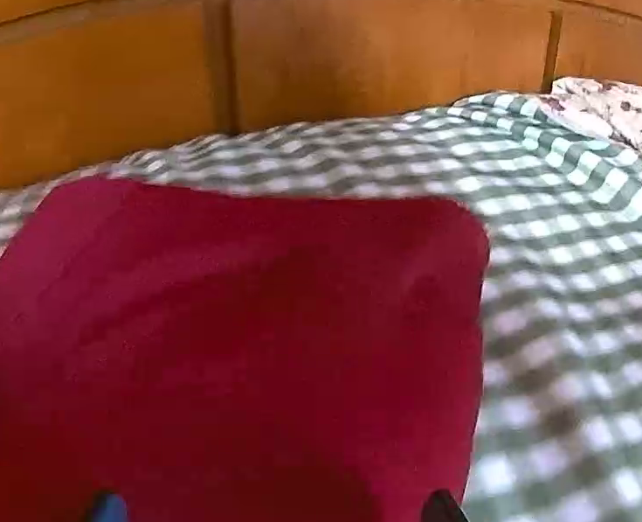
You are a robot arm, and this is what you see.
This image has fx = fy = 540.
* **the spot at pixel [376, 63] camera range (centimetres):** 54.0
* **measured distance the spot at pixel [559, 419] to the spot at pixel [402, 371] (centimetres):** 10.6
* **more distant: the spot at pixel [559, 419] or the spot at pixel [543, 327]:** spot at pixel [543, 327]
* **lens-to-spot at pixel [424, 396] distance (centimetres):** 16.5
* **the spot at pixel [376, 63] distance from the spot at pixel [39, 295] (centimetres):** 44.2
